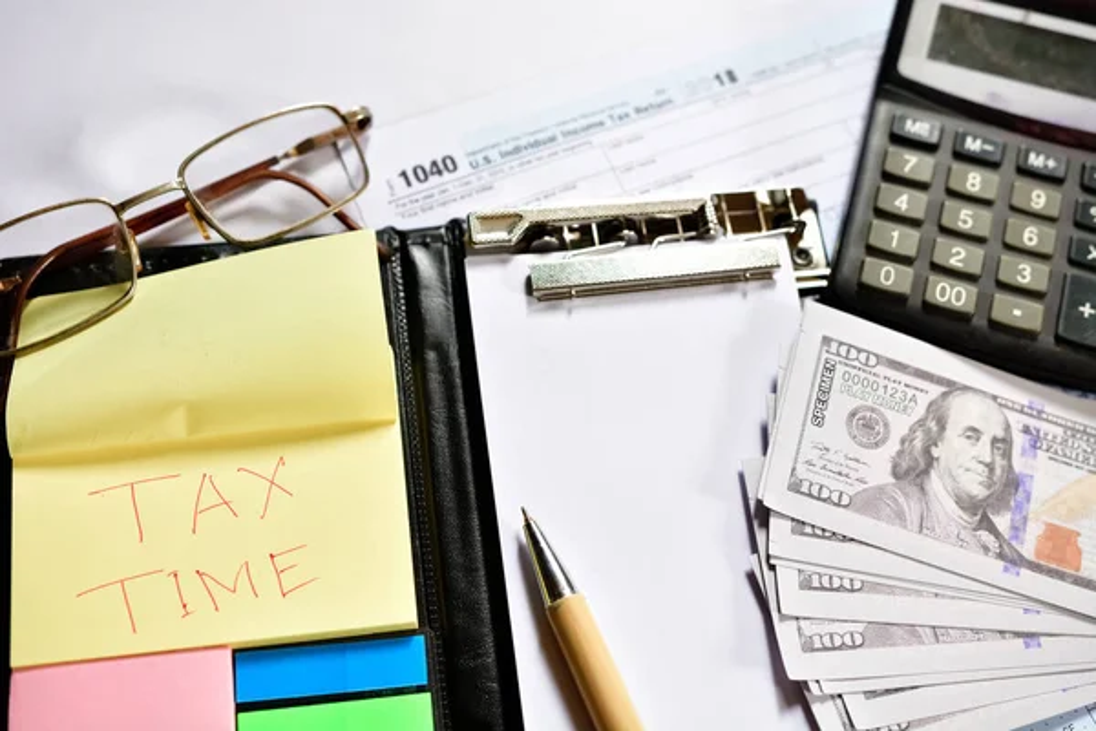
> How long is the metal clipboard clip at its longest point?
The longest side of the metal clipboard clip is approximately 4.2in.
